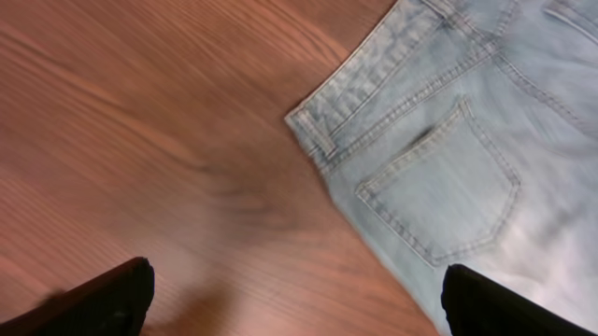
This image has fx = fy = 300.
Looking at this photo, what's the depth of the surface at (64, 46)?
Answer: 27.5 cm
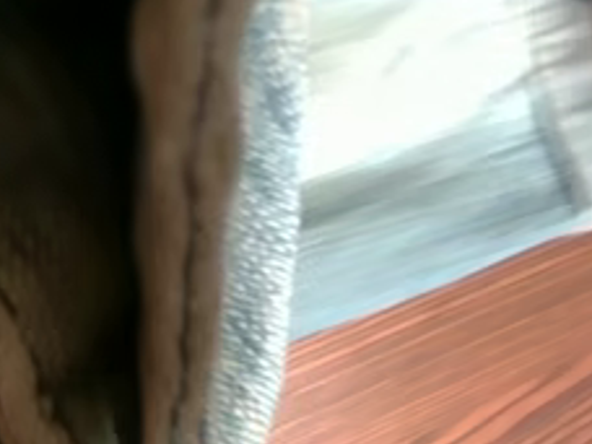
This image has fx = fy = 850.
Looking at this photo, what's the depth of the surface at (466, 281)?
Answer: 38.0 cm
